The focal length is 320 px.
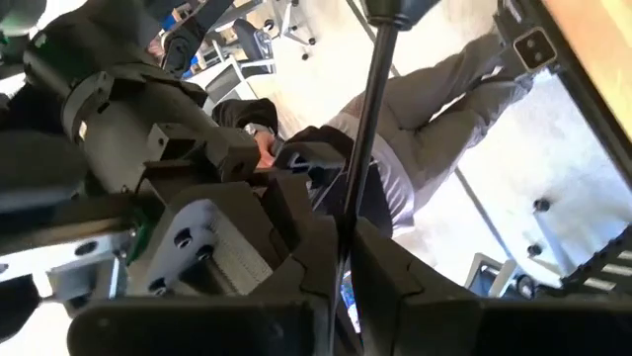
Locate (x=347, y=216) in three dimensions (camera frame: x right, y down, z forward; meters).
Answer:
(0.010, 0.012, 0.099)

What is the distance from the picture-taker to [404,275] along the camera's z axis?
0.066m

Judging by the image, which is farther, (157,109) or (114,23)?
(114,23)

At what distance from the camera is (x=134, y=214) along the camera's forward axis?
0.383ft

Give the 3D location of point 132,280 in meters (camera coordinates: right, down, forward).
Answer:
(-0.070, 0.040, 0.122)

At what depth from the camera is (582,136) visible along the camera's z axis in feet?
4.295

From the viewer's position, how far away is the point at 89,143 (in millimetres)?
148

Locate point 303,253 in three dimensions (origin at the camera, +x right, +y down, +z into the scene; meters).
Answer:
(-0.003, 0.018, 0.076)

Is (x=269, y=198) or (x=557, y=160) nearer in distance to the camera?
(x=269, y=198)

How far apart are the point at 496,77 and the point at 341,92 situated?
1.980 metres

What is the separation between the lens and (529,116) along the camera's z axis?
147.3 cm

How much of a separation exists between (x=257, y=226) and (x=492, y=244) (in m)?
2.498

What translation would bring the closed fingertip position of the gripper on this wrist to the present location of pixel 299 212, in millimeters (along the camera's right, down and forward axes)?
(-17, -3, 29)

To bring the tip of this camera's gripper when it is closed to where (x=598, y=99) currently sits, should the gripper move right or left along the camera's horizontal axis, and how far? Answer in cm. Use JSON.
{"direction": "right", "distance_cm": 33.0}

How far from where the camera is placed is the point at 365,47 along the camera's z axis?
2.364 meters

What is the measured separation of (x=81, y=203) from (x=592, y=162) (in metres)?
1.744

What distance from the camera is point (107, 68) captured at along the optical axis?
14.9cm

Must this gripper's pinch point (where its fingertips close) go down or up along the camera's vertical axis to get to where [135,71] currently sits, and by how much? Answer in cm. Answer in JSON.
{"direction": "up", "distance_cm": 6.9}

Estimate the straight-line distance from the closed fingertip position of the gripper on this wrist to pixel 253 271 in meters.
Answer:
0.038

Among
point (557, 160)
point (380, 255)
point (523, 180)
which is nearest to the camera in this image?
point (380, 255)

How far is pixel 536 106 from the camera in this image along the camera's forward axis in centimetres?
141.6

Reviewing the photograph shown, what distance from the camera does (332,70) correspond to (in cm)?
297.6

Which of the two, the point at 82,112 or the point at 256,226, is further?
the point at 82,112

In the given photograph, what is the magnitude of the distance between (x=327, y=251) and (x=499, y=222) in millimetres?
2354

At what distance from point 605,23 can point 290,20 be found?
3.193 m

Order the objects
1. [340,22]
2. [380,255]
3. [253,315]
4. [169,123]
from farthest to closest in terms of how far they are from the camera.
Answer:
1. [340,22]
2. [169,123]
3. [380,255]
4. [253,315]

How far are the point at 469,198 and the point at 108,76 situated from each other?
7.738ft
